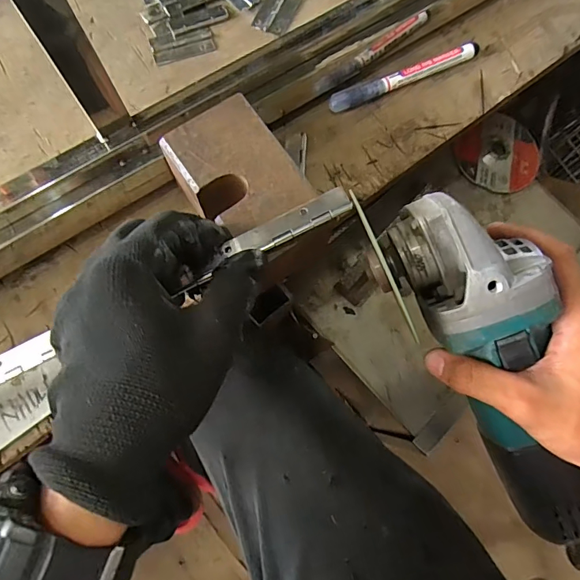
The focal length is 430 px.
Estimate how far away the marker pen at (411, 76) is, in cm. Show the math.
Edges: (328, 107), (479, 47)
True size parallel to the image plane ≈ 13.5 cm
Size in pixels = sqrt((479 - 328)^2 + (107 - 47)^2) = 162 px
Depth = focal length * true size / size in pixels = 430 * 13.5 / 162 = 35.8 cm
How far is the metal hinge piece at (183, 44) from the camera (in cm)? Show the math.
Edges: (152, 52), (214, 37)
True size parallel to the image plane ≈ 5.4 cm
Size in pixels = sqrt((214 - 152)^2 + (52 - 37)^2) = 64 px
Depth = focal length * true size / size in pixels = 430 * 5.4 / 64 = 36.3 cm
